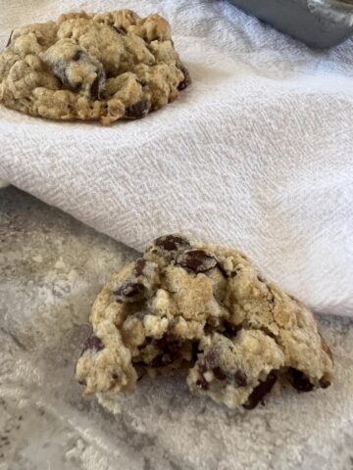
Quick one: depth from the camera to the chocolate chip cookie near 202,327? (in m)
0.27 metres

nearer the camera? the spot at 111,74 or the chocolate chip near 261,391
the chocolate chip near 261,391

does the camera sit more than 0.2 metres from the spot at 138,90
yes

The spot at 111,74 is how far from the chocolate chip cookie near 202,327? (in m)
0.12 metres

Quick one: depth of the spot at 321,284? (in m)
0.31 metres

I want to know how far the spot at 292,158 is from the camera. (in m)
0.36 metres

